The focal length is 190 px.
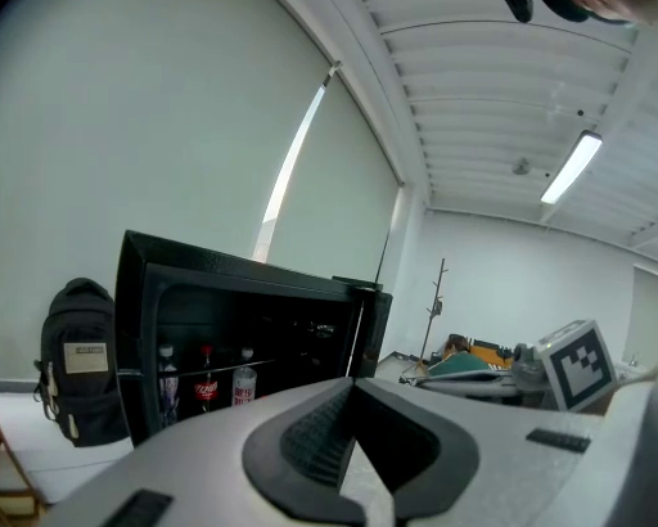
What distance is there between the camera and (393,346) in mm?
2966

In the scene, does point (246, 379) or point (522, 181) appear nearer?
point (246, 379)

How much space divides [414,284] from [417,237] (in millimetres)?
847

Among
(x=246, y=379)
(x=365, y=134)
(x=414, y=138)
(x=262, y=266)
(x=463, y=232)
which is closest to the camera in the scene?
(x=262, y=266)

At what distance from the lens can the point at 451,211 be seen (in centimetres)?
311.7

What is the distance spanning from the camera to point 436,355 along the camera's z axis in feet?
8.162

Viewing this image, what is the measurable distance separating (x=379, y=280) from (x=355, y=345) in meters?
2.250

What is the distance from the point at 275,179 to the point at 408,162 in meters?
1.954

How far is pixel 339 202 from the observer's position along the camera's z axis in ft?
5.103

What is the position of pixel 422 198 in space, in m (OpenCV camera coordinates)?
(1.514, -1.115, 2.953)

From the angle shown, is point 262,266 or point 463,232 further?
point 463,232

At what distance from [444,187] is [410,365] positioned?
3.070 m

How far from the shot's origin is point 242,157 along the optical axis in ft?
2.840

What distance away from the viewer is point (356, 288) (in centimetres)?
37.9

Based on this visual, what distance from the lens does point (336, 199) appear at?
4.946 feet

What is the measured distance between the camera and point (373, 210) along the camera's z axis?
6.809 feet

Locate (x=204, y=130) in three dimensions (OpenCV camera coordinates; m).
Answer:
(-0.533, -0.570, 0.695)

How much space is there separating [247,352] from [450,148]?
9.370 ft

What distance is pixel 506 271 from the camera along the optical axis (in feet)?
8.059

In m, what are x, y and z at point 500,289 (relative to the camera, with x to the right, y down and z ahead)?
(2.813, 0.370, 2.456)

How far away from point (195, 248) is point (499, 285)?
3739 millimetres

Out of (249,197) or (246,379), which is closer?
(246,379)

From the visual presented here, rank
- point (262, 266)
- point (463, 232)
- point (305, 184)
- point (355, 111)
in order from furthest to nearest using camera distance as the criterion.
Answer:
1. point (463, 232)
2. point (355, 111)
3. point (305, 184)
4. point (262, 266)
